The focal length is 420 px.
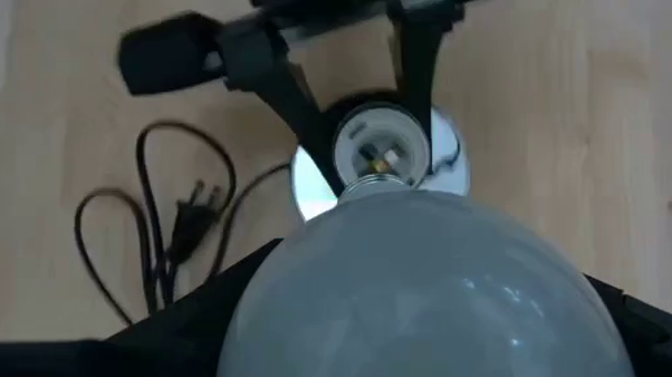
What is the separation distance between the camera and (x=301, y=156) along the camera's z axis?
264mm

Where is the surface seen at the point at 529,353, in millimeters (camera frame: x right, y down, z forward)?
(26, 22, 56)

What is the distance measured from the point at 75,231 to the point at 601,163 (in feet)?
1.127

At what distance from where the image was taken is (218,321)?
67mm

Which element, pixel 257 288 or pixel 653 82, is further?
pixel 653 82

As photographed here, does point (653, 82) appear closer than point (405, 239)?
No

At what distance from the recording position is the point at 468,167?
0.882 feet

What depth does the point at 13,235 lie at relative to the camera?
27.4cm

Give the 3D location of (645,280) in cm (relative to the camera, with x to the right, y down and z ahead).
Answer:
(19.7, 5.9, 26.0)

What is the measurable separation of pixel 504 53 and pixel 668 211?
0.488 ft

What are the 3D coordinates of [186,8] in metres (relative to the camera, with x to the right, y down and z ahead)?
(-0.101, -0.122, 0.284)

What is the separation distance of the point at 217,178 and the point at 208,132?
3.1cm

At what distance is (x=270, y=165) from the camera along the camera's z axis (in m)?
0.275

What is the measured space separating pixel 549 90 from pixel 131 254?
0.293 m

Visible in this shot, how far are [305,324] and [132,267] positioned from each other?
0.246 m

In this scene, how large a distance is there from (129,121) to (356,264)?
26.3 cm

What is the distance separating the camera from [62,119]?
280 millimetres

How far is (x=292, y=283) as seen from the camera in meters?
0.066

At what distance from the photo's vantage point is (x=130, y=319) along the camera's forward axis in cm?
26.8

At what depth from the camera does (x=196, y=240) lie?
0.892 ft

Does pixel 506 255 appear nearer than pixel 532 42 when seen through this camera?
Yes
